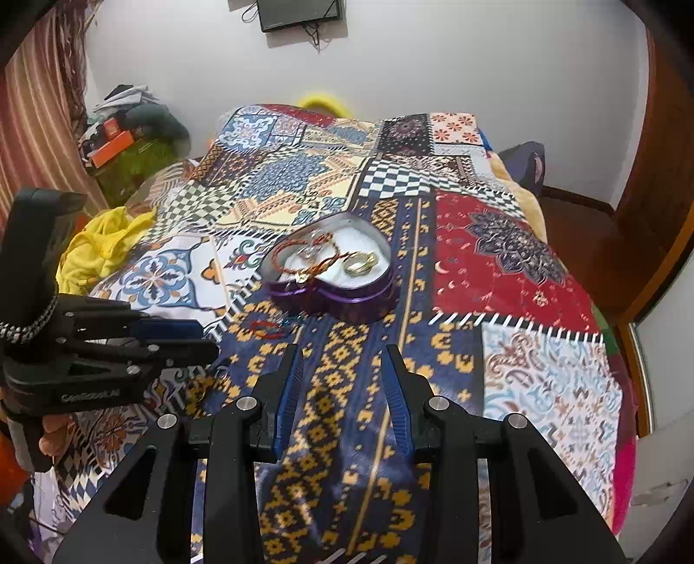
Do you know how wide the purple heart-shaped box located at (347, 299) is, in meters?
0.090 m

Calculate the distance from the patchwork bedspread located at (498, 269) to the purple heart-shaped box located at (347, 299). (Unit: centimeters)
12.8 cm

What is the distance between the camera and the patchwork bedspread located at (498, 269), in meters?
0.189 m

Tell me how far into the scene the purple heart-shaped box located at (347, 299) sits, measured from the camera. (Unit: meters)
0.168 m

